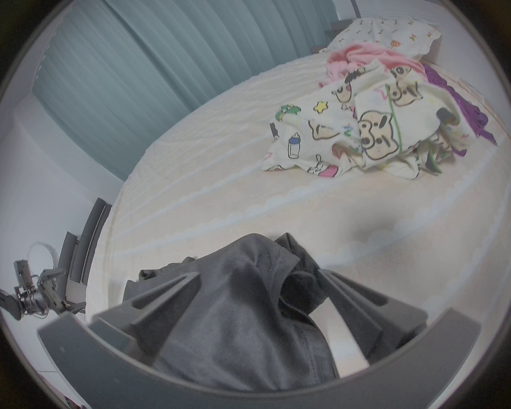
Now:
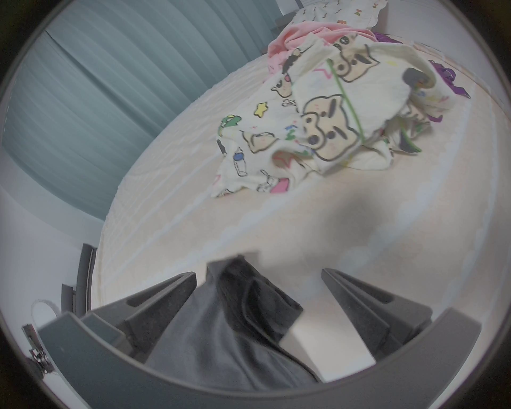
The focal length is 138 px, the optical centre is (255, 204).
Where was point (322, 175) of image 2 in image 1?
[363, 171]
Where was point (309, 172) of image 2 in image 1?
[353, 167]
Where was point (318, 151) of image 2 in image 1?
[367, 150]
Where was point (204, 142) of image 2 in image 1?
[253, 122]
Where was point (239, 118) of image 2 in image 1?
[299, 109]
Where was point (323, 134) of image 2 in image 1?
[373, 138]
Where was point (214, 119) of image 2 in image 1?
[264, 104]
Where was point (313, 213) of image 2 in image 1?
[352, 198]
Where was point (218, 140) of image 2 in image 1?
[272, 123]
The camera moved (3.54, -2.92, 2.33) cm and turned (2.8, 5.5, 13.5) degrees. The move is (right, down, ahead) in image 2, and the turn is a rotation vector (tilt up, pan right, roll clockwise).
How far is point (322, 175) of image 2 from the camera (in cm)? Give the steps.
In image 1: (363, 171)
Lens distortion: too large to triangulate
Estimated depth ≈ 12.0 cm
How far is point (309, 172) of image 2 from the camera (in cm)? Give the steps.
In image 1: (353, 167)
Lens distortion: too large to triangulate
Estimated depth ≈ 12.6 cm
